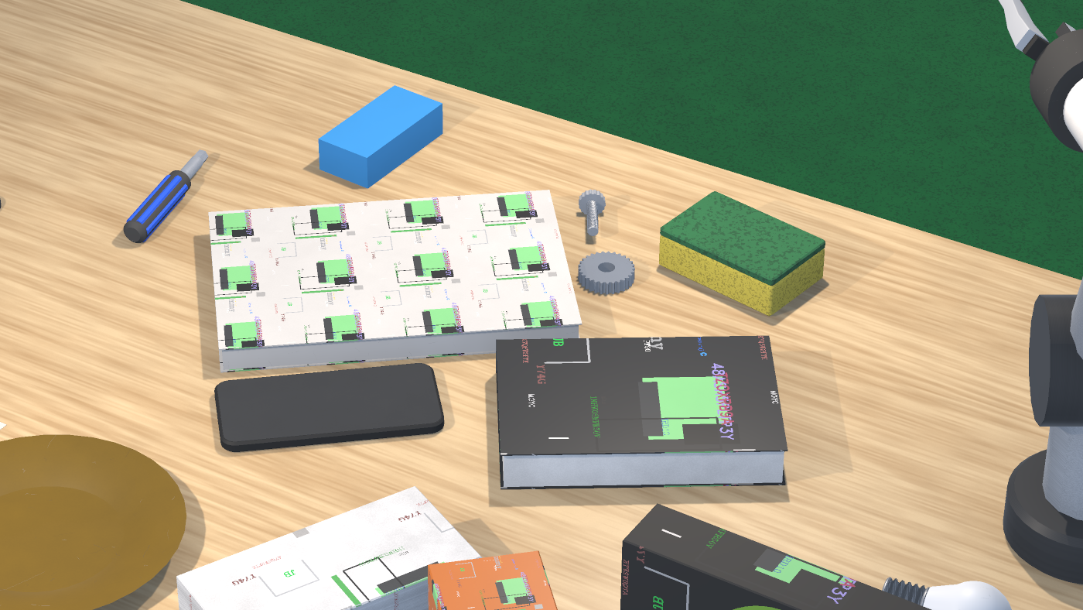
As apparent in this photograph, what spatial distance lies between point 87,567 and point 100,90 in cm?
56.3

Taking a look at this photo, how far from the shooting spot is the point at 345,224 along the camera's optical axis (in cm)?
213.3

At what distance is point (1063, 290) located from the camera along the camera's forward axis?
2.108m

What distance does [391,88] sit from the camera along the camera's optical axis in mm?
2269

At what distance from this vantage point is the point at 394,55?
403.9cm

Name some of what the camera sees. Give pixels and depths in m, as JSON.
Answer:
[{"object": "gear", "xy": [606, 272], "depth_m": 2.105}, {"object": "phone", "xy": [328, 407], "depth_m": 1.979}]

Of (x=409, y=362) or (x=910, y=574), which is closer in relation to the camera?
(x=910, y=574)

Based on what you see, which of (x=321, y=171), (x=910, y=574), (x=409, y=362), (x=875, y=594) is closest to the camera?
(x=875, y=594)

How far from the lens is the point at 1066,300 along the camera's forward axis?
1798 millimetres

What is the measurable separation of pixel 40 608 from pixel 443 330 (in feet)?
1.178

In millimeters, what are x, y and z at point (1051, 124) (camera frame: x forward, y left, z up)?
(1972, -329, 117)

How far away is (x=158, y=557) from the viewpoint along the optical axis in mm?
1846

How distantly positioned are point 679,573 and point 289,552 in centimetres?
24.1

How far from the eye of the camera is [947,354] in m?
2.045

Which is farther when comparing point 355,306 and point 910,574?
point 355,306

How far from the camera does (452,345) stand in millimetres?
2037

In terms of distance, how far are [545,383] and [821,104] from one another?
6.673 feet

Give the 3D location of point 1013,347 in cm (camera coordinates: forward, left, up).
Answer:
(205.3, -31.7, -2.8)
